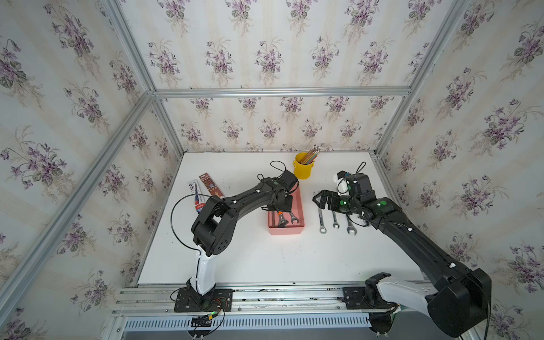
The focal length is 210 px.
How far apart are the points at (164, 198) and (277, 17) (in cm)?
95.8
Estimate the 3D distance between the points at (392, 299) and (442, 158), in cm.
58.7
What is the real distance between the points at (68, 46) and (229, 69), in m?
0.513
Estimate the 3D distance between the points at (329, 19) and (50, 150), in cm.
97.9
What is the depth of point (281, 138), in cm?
120.1
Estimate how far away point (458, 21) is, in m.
0.746
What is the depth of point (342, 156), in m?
1.242
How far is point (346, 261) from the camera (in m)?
0.847
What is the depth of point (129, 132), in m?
0.765
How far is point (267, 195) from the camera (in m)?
0.633
